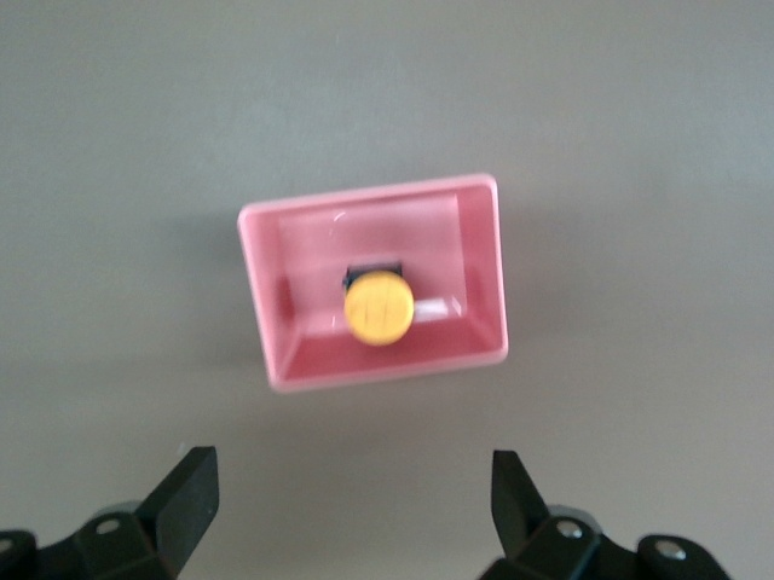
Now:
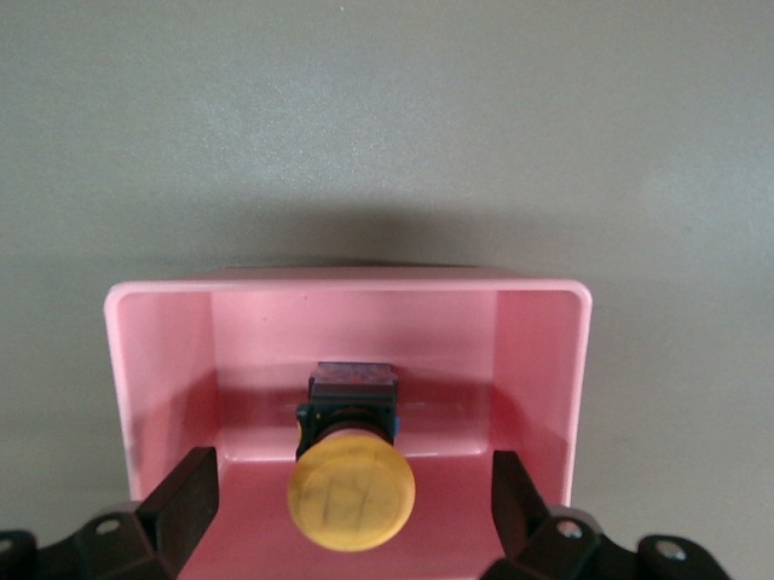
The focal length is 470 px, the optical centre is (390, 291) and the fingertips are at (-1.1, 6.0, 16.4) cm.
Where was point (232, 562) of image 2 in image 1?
[318, 373]
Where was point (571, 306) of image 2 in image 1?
[487, 193]
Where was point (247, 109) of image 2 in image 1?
[287, 109]
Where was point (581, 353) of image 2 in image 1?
[496, 222]
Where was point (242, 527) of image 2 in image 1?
[319, 360]
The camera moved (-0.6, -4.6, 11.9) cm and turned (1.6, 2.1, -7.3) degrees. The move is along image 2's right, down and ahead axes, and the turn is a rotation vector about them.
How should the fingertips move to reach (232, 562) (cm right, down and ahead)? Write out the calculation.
In image 1: (318, 373)
Lens distortion: small
Corrected for the turn = (318, 373) rotated by (-1.6, -2.1, 7.3) degrees = (289, 376)
Shift in y = 376 − 562 = -186 px
Pixels from centre = 376 − 291 = 85 px
Depth = (focal length × move down − pixels from centre × move ahead) ÷ shift = (470 × (-4.6) − 85 × 11.9) ÷ (-186) = (-2162 − 1011.5) ÷ (-186) = -3173.5 ÷ (-186) = 17.1 cm
Right of the camera = (x − centre x) × depth ÷ focal length = (232 − 390) × 17.1 ÷ 470 = -5.7 cm
Down from the camera = (y − centre y) × depth ÷ focal length = (562 − 291) × 17.1 ÷ 470 = 9.9 cm
Offset = (right, down, depth) − fingertips = (-5.7, 9.9, 17.1) − (-1.1, 6.0, 16.4) = (-4.6, 3.9, 0.7) cm
Is that point where the fingertips would close? no
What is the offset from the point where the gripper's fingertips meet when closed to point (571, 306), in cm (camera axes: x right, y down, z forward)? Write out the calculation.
In image 1: (487, 193)
Lens distortion: small
Corrected for the turn = (487, 193) rotated by (-1.6, -2.1, 7.3) degrees = (479, 219)
Shift in x = 479 − 571 = -92 px
Pixels from centre = 479 − 390 = 89 px
Depth = (focal length × move right − pixels from centre × move ahead) ÷ shift = (470 × (-0.6) − 89 × 11.9) ÷ (-92) = (-282 − 1059.1) ÷ (-92) = -1341.1 ÷ (-92) = 14.6 cm
Right of the camera = (x − centre x) × depth ÷ focal length = (571 − 390) × 14.6 ÷ 470 = 5.6 cm
Down from the camera = (y − centre y) × depth ÷ focal length = (306 − 291) × 14.6 ÷ 470 = 0.5 cm
Offset = (right, down, depth) − fingertips = (5.6, 0.5, 14.6) − (-1.1, 6.0, 16.4) = (6.7, -5.5, -1.8) cm
Is that point where the fingertips would close? no
